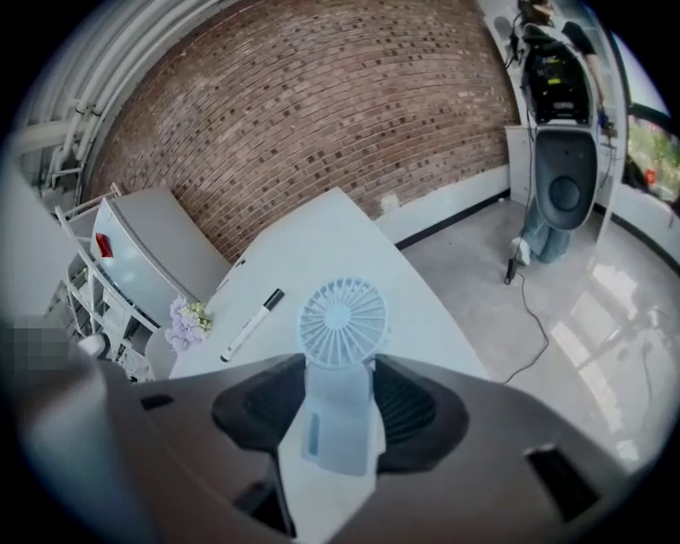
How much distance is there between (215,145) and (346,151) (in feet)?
3.020

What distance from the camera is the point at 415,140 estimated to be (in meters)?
0.936

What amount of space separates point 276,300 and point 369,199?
1.148 m

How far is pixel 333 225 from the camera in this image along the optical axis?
0.398 metres

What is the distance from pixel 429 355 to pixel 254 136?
1342 millimetres

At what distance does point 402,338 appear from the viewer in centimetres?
12.4

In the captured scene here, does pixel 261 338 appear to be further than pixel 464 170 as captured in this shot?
No

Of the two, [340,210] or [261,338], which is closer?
[261,338]

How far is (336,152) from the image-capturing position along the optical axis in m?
0.942

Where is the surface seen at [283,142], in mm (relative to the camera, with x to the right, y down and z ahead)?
(-387, -861, 850)

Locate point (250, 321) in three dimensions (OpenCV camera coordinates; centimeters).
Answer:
(-14.1, 7.3, 22.1)

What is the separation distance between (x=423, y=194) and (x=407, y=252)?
0.512 m

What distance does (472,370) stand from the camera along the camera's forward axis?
81 millimetres

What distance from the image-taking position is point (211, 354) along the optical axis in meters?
0.232

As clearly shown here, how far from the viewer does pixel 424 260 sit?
1.183 meters

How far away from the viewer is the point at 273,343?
18.5cm

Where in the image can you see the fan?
[343,323]
